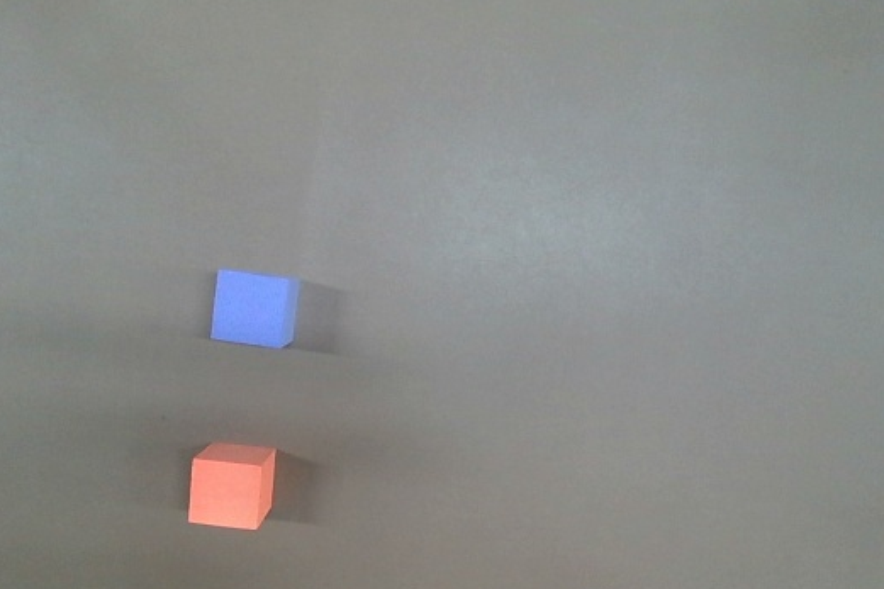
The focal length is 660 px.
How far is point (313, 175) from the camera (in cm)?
60.1
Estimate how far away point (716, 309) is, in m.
0.623
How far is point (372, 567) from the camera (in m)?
0.660
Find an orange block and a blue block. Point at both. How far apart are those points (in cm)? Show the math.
Orange block: pixel (229, 474), depth ≈ 58.3 cm
Blue block: pixel (251, 304), depth ≈ 55.6 cm
Gap across the image ≈ 15.1 cm
Depth gap = 58.3 - 55.6 = 2.7 cm
Distance = √(gap across the image² + depth gap²) = √(15.1² + 2.7²) = 15.3 cm
